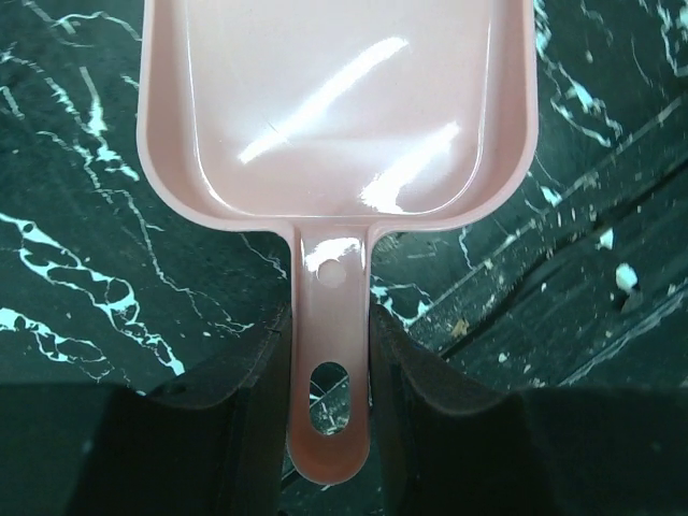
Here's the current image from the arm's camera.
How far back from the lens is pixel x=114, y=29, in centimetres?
22.2 centimetres
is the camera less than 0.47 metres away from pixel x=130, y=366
yes
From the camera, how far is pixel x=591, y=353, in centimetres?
27.2 centimetres
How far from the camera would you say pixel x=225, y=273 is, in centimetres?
25.5 centimetres
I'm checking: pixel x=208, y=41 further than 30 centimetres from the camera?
no
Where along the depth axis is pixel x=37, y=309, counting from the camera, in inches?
10.1 inches
